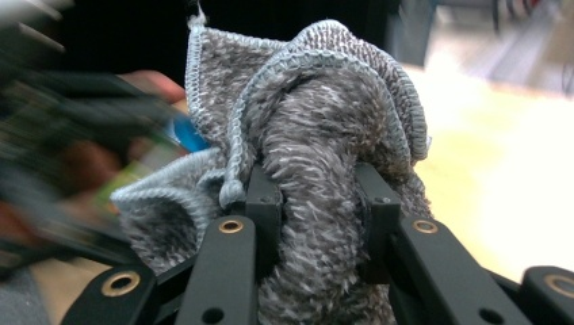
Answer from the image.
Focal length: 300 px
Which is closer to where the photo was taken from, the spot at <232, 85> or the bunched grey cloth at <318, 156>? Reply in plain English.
The bunched grey cloth at <318, 156> sits closer.
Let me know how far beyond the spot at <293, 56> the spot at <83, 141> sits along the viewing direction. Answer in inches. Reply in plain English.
2.6 in behind.
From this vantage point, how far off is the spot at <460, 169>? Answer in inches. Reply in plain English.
Roughly 12.2 in.
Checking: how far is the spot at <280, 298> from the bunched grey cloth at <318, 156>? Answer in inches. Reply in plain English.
I get 1.5 in.
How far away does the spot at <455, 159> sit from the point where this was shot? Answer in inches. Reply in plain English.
Maybe 12.8 in.
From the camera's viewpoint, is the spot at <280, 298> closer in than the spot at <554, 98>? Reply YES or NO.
YES
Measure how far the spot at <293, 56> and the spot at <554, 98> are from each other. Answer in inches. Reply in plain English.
Just about 19.3 in.
